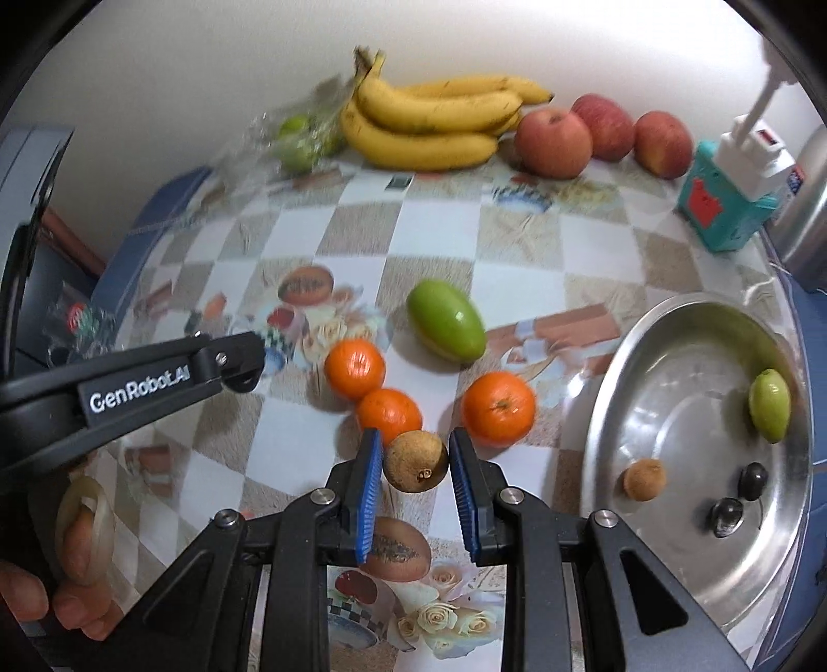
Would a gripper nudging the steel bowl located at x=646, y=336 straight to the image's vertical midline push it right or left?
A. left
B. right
A. left
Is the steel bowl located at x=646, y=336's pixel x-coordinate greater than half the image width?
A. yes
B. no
A. yes
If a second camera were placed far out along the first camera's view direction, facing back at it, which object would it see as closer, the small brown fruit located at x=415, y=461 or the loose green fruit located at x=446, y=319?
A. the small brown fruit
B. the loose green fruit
B. the loose green fruit
